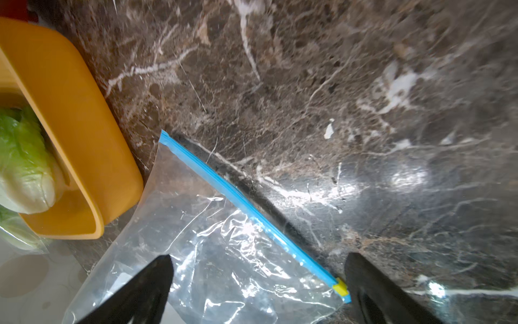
Which sideways error, right or left from the camera's view, does the gripper have when the blue zip strip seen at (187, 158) is the reference?
[1] left
[2] right
2
A crop window starts centred on the image; to bring it closer to the yellow tray seen at (45, 77), should it slide right or left?
[1] left
[2] right
1
